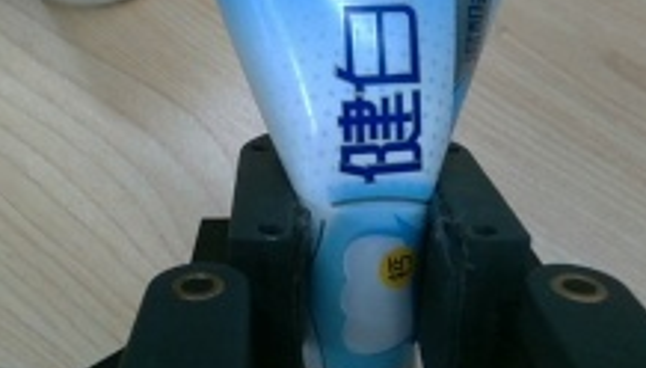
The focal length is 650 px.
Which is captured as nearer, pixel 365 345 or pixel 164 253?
pixel 365 345

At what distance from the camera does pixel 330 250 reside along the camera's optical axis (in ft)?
0.277

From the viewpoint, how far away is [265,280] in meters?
0.077

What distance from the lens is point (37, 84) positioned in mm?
224

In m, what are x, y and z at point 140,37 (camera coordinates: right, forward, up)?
(-0.066, 0.227, 0.053)

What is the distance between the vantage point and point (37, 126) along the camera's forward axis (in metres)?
0.220

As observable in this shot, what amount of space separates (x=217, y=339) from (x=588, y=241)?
167mm

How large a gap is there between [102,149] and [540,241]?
0.146 metres

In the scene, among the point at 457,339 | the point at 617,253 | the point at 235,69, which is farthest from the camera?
the point at 235,69

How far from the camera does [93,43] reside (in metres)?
0.227

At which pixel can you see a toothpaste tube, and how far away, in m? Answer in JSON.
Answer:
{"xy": [363, 10], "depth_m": 0.075}

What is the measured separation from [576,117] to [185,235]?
132 millimetres

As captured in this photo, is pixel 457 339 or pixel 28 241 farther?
pixel 28 241

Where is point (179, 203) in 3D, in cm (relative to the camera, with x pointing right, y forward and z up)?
(-4.7, 21.0, -0.6)

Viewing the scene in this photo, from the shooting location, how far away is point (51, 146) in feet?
0.713

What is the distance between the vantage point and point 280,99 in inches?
3.09

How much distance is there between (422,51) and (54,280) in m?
0.168

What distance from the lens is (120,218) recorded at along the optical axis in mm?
210
